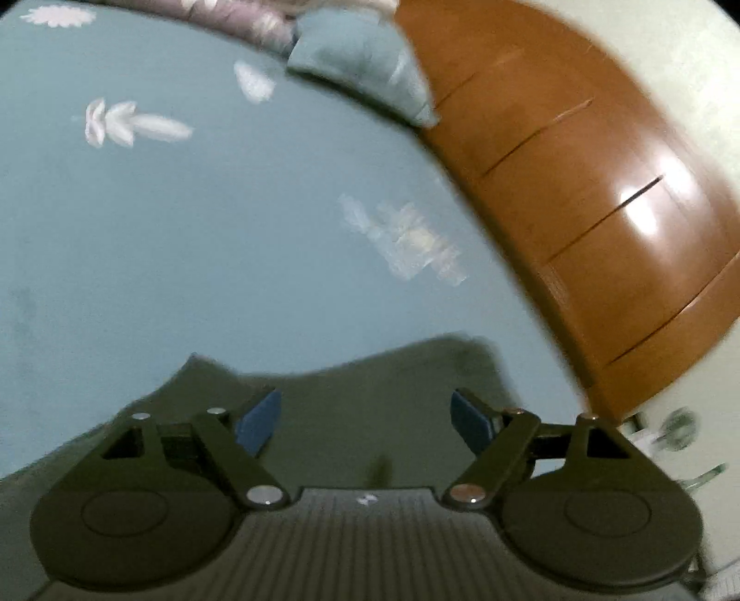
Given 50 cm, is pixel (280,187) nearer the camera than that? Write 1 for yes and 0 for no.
1
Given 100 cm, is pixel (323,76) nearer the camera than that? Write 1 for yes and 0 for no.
1
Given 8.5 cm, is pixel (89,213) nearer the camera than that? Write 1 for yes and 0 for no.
0
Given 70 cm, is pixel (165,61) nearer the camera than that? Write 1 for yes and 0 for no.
1
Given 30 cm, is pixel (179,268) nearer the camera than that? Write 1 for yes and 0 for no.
1
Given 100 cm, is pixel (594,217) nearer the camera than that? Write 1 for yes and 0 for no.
1
